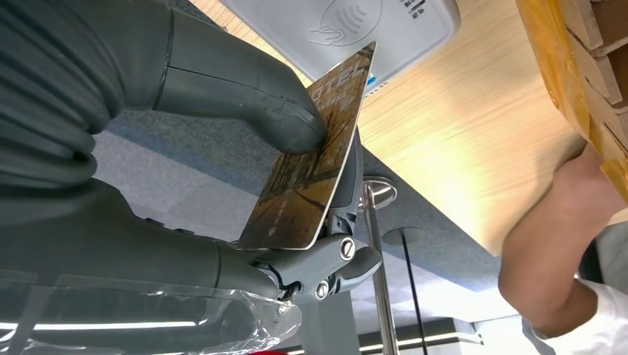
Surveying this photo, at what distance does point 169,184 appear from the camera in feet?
5.437

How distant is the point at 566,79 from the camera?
162 mm

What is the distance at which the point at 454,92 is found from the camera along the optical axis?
0.816ft

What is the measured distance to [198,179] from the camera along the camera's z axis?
5.401 feet

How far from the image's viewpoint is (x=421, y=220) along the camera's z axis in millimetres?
2126

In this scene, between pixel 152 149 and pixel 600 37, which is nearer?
pixel 600 37

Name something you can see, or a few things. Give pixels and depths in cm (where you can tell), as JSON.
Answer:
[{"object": "reader", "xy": [369, 22], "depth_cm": 16.9}, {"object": "brown card", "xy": [319, 171]}]

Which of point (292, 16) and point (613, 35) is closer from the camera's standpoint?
point (613, 35)

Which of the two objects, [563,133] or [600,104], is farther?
[563,133]

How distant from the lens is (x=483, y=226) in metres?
0.440

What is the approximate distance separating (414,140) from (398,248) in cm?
235.6

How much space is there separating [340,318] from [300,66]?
1.097 metres

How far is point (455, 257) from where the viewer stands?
2.751 meters

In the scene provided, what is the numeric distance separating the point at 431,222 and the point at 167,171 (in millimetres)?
1665

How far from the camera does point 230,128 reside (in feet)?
4.447

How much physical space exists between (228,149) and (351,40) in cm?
135.6

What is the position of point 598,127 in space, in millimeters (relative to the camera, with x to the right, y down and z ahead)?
(145, -27, 160)

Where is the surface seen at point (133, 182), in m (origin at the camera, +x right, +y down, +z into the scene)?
(-0.917, 0.005, 1.618)
